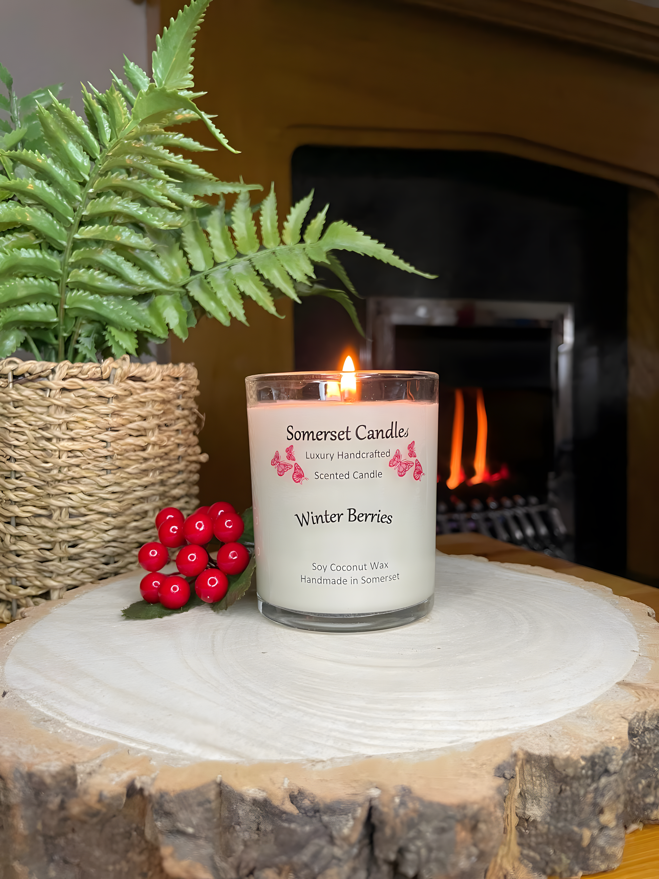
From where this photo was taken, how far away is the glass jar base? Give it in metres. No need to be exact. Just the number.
0.41
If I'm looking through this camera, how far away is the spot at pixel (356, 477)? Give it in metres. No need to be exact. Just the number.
0.41
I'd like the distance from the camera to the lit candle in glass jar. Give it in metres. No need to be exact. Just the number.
0.41
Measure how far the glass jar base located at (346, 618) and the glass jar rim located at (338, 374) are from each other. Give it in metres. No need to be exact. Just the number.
0.10
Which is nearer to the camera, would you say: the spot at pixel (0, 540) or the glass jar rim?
glass jar rim
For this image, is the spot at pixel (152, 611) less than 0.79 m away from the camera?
Yes
